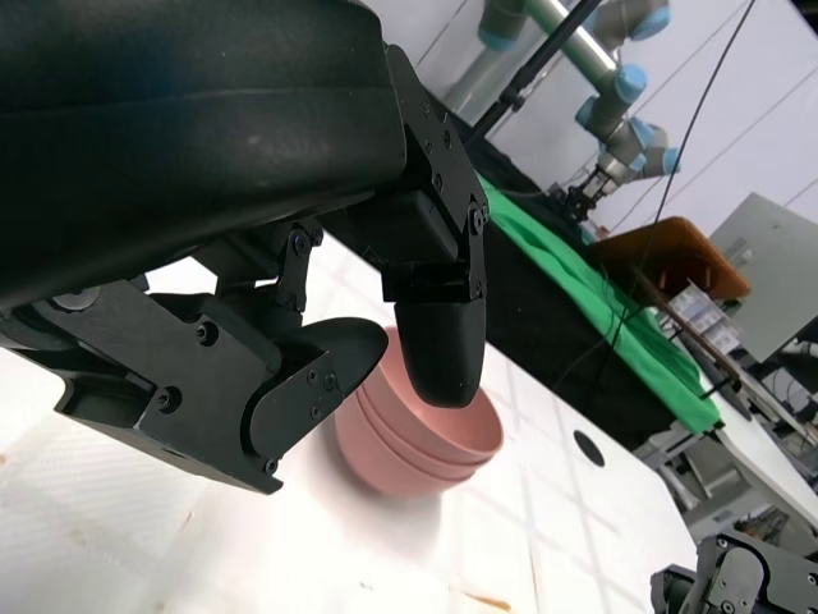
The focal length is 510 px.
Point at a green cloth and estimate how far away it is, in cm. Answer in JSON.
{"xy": [575, 296], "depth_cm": 93.1}
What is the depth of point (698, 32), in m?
1.70
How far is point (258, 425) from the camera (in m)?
0.10
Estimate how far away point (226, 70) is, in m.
0.07
